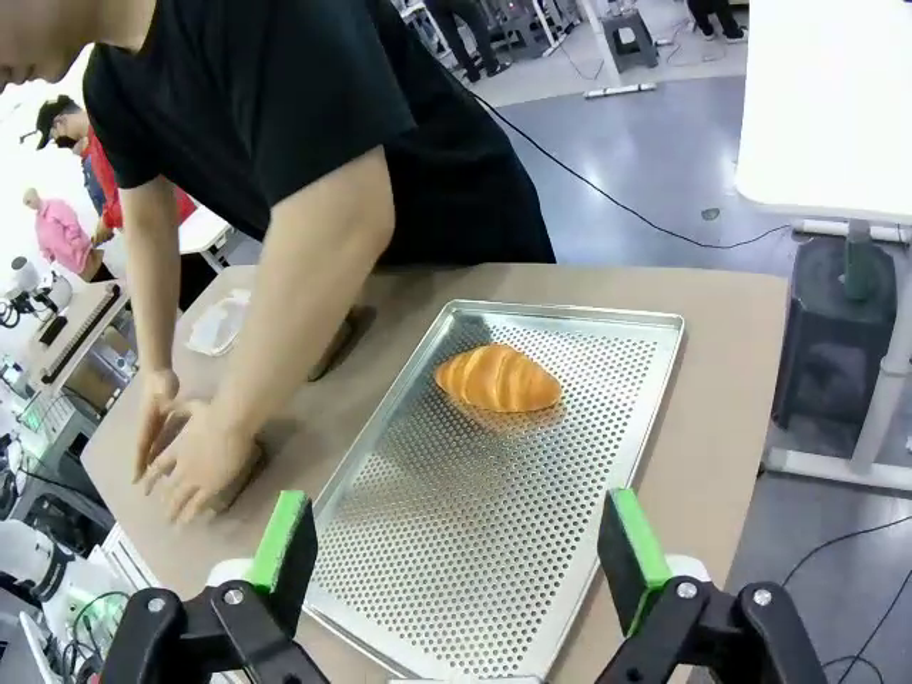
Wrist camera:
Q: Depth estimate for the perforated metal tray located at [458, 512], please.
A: Measured from the camera, the perforated metal tray located at [458, 512] is 458 mm away.
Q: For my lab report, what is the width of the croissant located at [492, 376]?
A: In reality, the croissant located at [492, 376] is 65 mm wide.
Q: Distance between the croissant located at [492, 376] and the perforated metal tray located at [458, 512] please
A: As the crow flies, the croissant located at [492, 376] to the perforated metal tray located at [458, 512] is 131 mm.
